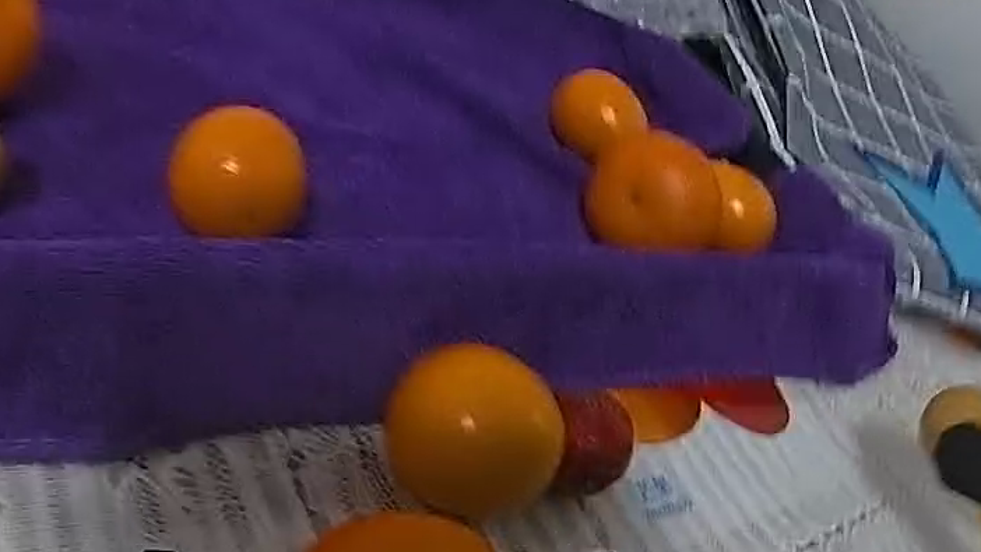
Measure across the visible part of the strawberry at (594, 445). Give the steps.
Physical size: about 2.1 cm
Edge pixels: (592, 493), (598, 394)
Size in pixels = sqrt((598 - 592)^2 + (493 - 394)^2) = 99 px
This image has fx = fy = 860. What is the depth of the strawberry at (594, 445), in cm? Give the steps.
Distance = focal length * physical size / size in pixels = 860 * 2.1 / 99 = 18.2 cm
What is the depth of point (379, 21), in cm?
31.5
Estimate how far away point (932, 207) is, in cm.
38.5
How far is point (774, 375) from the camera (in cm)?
24.8
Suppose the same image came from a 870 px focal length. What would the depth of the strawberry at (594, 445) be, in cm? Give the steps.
Distance = focal length * physical size / size in pixels = 870 * 2.1 / 99 = 18.5 cm
